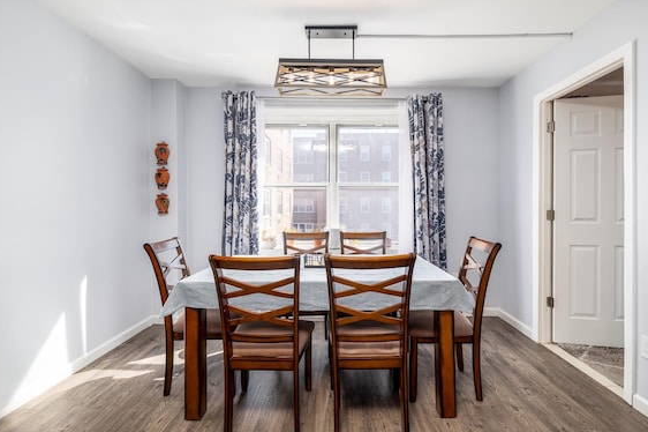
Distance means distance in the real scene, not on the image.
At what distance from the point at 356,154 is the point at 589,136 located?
86.4 inches

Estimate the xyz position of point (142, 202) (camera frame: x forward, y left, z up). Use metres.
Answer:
(3.83, 1.76, 0.13)

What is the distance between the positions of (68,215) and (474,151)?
375 centimetres

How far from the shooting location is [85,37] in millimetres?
2978

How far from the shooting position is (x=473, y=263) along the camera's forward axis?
2.52 m

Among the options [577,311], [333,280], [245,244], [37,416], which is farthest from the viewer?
[245,244]

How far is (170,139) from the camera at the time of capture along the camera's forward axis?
3.98 metres

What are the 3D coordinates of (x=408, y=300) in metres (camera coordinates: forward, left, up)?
(1.90, -0.42, -0.41)

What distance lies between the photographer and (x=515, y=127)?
376 cm

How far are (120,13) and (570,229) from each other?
12.4ft

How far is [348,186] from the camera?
14.4 ft

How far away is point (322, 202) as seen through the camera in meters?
4.42

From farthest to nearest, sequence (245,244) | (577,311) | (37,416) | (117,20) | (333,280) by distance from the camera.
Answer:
(245,244) > (577,311) > (117,20) > (37,416) > (333,280)

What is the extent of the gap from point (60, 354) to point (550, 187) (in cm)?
395

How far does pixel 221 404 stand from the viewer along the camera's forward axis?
92.0 inches

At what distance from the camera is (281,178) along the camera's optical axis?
174 inches

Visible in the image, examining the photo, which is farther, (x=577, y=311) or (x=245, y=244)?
(x=245, y=244)

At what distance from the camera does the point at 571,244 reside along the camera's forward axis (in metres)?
3.23

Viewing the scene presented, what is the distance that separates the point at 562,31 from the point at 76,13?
342 centimetres

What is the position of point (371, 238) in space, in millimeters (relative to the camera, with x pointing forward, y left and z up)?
(3491, -432, -201)

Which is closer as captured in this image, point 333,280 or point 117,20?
point 333,280

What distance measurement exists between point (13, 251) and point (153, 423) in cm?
127

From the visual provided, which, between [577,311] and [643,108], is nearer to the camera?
[643,108]
